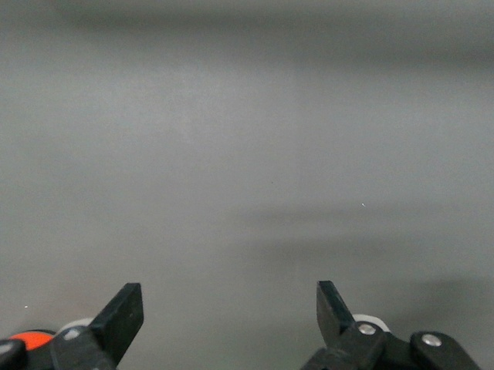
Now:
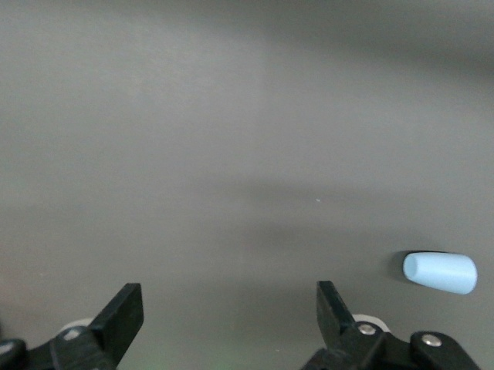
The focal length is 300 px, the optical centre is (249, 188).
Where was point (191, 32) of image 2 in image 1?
[229, 71]
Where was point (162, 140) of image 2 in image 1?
[213, 168]
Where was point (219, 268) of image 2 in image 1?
[277, 282]
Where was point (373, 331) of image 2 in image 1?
on the gripper
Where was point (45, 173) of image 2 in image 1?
[114, 211]
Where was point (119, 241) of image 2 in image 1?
[182, 266]
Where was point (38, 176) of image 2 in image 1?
[108, 215]
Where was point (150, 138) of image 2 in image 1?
[203, 168]
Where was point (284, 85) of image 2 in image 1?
[316, 105]
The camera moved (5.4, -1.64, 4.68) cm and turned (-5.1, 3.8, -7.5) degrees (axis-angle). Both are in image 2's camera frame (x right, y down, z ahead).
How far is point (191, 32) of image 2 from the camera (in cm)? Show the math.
Match in image 1: (229, 71)
Lens distortion: small
With the camera's turn undone = (229, 71) rotated by (5.1, -3.8, 7.5) degrees = (226, 35)
Shift in x = 226 - 191 = 35 px
Pixels from centre = 226 - 249 = -23 px
Depth = (focal length * move right - pixels from centre * move ahead) / shift = (300 * 5.4 - (-23) * 4.68) / 35 = (1620 - (-107.64)) / 35 = 1727.64 / 35 = 49.4 cm
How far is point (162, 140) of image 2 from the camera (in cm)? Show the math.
Match in image 1: (213, 168)
Lens distortion: small
With the camera's turn undone = (213, 168) rotated by (5.1, -3.8, 7.5) degrees = (197, 135)
Shift in x = 197 - 162 = 35 px
Pixels from centre = 197 - 249 = -52 px
Depth = (focal length * move right - pixels from centre * move ahead) / shift = (300 * 5.4 - (-52) * 4.68) / 35 = (1620 - (-243.36)) / 35 = 1863.36 / 35 = 53.2 cm
